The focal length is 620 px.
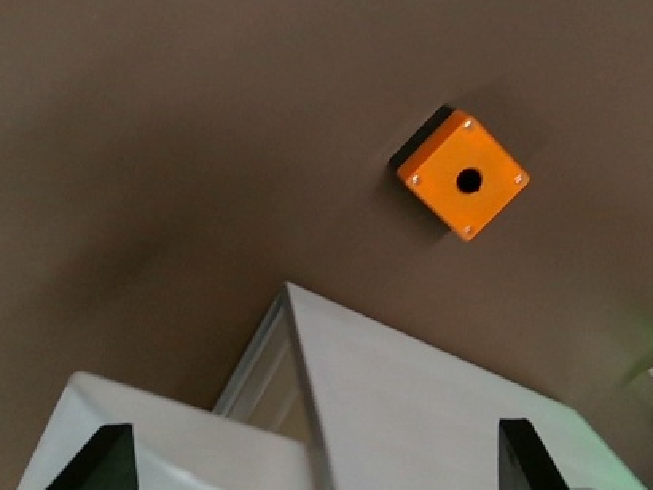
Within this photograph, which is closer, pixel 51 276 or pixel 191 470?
pixel 191 470

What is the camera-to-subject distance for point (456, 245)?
0.572 m

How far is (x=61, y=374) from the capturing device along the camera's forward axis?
1.869 feet

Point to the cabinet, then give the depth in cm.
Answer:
[483, 462], 42.5 cm

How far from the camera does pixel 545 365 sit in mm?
641

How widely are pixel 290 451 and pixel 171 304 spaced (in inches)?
9.80

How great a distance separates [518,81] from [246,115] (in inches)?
9.26

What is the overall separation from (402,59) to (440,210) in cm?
13.0

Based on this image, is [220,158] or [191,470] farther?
[220,158]

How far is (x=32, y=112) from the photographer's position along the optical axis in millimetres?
480

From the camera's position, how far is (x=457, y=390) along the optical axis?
527mm

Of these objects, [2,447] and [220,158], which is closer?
[220,158]

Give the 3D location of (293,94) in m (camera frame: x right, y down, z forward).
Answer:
(-0.026, -0.123, 0.500)

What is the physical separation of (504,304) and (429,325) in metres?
0.078

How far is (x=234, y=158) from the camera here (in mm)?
515

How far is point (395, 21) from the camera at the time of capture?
1.599 feet

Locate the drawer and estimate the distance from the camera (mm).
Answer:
(166, 476), 282 mm

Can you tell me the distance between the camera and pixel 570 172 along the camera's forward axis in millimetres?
559

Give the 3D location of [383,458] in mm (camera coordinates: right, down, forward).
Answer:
(33, 122, 359)
